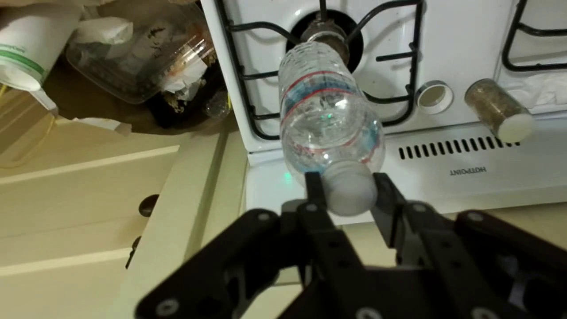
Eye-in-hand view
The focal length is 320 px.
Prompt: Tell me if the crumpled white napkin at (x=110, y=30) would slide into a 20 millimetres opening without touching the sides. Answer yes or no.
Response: No

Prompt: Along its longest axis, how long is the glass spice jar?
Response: 96 millimetres

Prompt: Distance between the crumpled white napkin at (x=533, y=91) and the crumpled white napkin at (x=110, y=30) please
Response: 614 millimetres

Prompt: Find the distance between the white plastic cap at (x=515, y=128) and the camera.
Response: 371 millimetres

